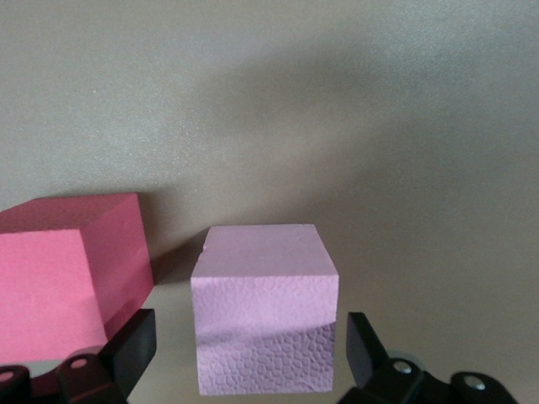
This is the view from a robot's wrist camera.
If the camera pans left, does the red block at (68,278) leave the frame earlier or later than whatever is at the centre right now?
Answer:
later
If the pink block at (265,306) were nudged slightly to the left in the image, would the gap between it and the red block at (68,278) in the photo shrink?
Answer:
yes
